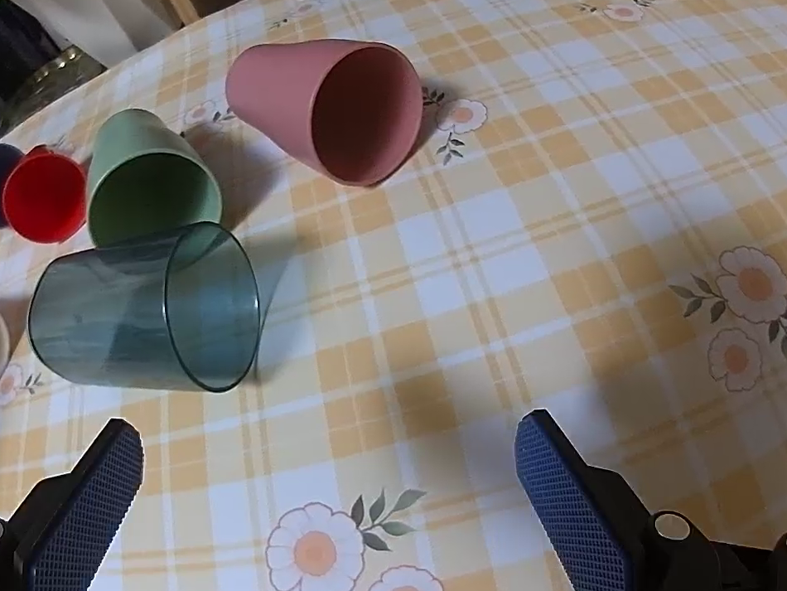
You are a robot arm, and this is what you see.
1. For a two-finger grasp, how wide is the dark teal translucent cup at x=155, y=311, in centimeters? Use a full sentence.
The dark teal translucent cup at x=155, y=311 is roughly 6.1 cm across.
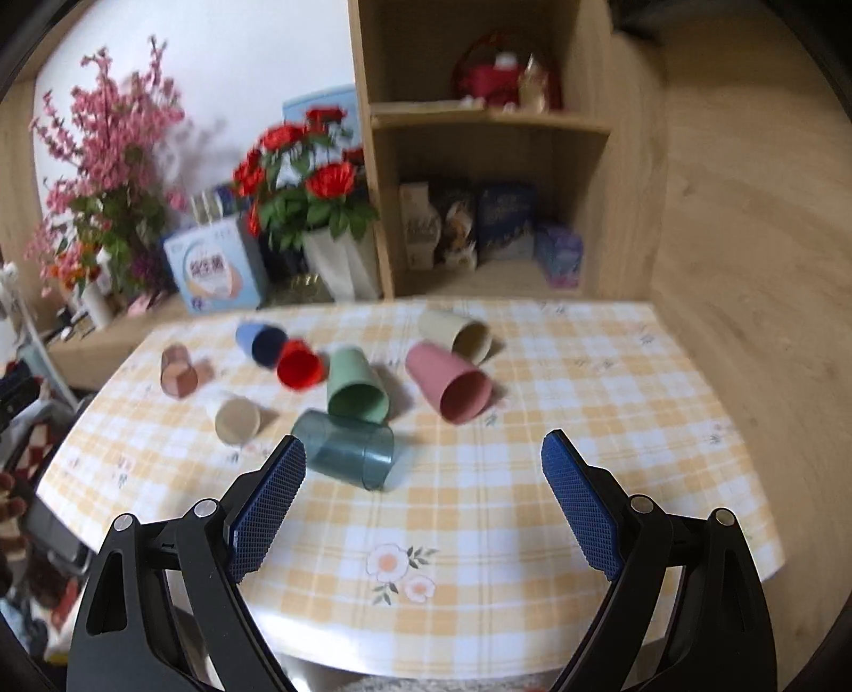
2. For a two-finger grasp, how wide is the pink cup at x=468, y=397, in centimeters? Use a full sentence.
The pink cup at x=468, y=397 is roughly 6.1 cm across.
